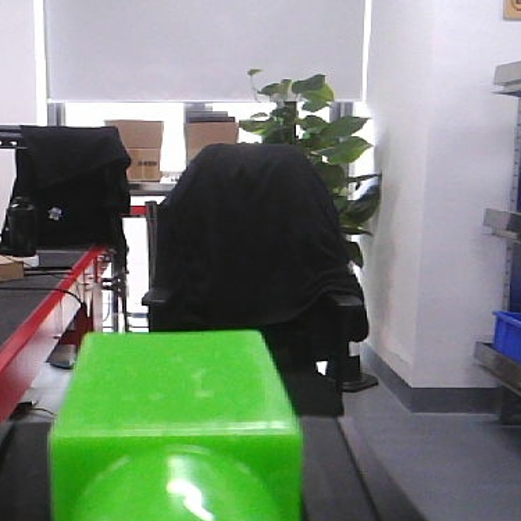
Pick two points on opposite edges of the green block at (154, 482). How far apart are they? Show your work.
Physical size ~ 3.0 cm
Edges: (52, 482), (300, 482)
Apparent size = 300 - 52 = 248 px
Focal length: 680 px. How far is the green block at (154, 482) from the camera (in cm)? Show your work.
Depth = focal length * physical size / apparent size = 680 * 3.0 / 248 = 8.2 cm
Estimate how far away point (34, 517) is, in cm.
9.1
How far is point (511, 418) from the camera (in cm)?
285.7
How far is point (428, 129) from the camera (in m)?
2.773
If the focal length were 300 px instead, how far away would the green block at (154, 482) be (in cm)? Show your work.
Depth = focal length * physical size / apparent size = 300 * 3.0 / 248 = 3.6 cm
